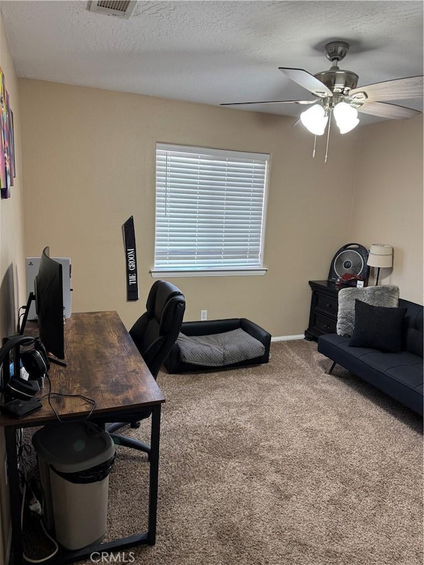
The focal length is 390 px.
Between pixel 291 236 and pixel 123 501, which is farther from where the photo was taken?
pixel 291 236

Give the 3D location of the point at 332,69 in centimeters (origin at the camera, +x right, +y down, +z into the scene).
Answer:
(70, -124, 227)

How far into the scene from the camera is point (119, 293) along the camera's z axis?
12.8 feet

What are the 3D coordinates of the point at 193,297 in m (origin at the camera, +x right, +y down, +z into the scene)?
(-0.20, 0.16, 4.21)

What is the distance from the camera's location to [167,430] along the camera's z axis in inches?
107

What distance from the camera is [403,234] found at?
3973 mm

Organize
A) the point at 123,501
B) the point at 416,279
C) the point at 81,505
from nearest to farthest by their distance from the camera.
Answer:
1. the point at 81,505
2. the point at 123,501
3. the point at 416,279

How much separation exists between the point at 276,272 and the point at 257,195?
2.97 ft

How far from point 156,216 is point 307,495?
277 cm

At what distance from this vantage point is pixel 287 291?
15.1 feet

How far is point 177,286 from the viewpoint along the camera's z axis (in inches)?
162

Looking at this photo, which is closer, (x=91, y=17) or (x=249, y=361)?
(x=91, y=17)

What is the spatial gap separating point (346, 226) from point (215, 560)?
12.7 feet

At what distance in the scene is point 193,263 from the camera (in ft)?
13.7

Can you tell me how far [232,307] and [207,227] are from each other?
95 cm

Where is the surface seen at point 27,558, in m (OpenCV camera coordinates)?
(-0.80, 1.19, 1.69)

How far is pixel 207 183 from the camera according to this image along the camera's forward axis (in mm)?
4039

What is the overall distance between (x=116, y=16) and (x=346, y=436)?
2.97 meters

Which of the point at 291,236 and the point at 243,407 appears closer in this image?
the point at 243,407

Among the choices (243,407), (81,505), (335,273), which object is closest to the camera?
(81,505)

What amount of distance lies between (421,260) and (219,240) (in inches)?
79.1

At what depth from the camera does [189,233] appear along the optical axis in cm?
409

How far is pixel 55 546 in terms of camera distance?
1.76 meters
